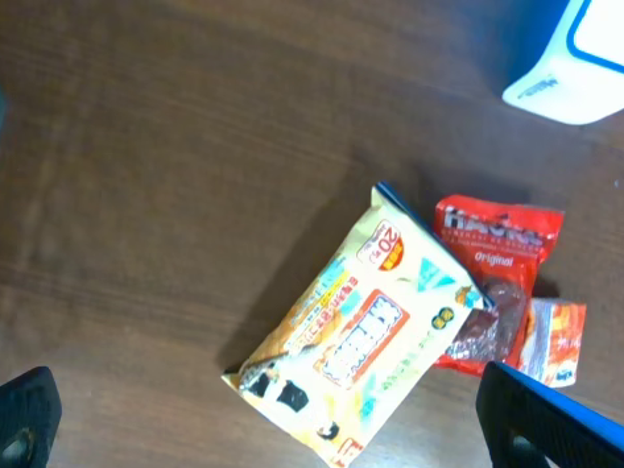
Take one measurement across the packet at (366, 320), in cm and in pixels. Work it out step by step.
True size ~ 19.7 cm
Opposite edges: (277, 424), (436, 240)
Size in the image = sqrt((436 - 277)**2 + (424 - 240)**2) = 243 px
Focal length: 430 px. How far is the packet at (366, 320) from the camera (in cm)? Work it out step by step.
Depth = focal length * true size / size in the image = 430 * 19.7 / 243 = 34.9 cm
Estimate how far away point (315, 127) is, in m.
0.377
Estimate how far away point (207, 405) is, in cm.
37.5
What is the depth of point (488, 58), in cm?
39.0
